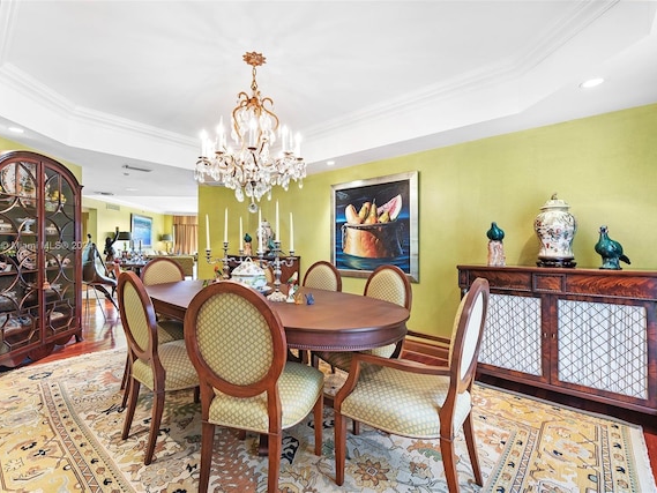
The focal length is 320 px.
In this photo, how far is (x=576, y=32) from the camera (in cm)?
196

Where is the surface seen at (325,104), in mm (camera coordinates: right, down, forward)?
(-39, -1343, 3024)

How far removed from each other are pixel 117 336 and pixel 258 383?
3459 millimetres

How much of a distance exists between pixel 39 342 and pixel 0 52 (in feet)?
8.13

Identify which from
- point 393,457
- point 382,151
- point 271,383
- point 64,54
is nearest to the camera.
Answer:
point 271,383

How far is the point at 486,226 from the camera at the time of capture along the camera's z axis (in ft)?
9.93

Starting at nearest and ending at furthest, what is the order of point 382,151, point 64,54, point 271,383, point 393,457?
point 271,383, point 393,457, point 64,54, point 382,151

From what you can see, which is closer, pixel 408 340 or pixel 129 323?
pixel 129 323

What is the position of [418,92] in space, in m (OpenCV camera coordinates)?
(0.78, -1.34, 2.82)

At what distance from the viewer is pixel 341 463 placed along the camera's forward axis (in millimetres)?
1523

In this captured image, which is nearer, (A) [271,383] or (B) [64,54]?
(A) [271,383]

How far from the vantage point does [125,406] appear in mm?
2171

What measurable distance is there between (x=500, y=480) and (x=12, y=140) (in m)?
4.67

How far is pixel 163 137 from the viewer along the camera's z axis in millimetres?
3731

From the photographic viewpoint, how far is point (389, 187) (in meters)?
3.65

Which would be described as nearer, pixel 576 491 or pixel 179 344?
pixel 576 491

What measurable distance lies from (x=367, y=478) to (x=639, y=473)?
1352 millimetres

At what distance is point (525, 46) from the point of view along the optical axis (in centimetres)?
220

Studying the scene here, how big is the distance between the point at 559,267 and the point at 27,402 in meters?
3.96

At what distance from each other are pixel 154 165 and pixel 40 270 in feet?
5.40

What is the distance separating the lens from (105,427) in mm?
1931

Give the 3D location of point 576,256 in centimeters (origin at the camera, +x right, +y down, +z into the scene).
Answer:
(193, 8, 258)

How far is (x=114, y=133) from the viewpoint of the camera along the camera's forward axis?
336cm
